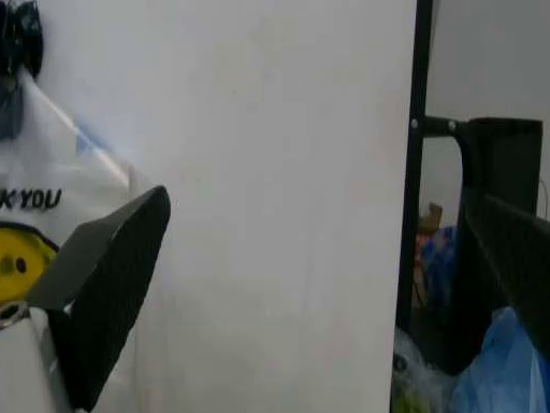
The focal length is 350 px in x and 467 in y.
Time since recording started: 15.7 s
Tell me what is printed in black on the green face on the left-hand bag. The face is yellow, not green; it has black eyes.
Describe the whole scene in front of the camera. A plain white surface fills the middle of the view, with dark gripper fingers reaching in from the left and right edges. On the left hangs a whitish plastic bag with black lettering and a yellow smiling-face print, below something dark and shiny. On the right, past a black vertical frame, there is a dark object with blue and clear plastic near the bottom.
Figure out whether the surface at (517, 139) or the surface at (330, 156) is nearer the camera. The surface at (330, 156)
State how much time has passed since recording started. 15.7 s
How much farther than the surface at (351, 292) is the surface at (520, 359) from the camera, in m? 0.129 m
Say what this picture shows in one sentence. A gripper's dark fingers frame a blank white surface, with a printed plastic bag on the left and a black frame and blue plastic on the right.
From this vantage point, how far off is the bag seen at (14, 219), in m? 0.415 m
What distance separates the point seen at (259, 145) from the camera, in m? 0.436 m
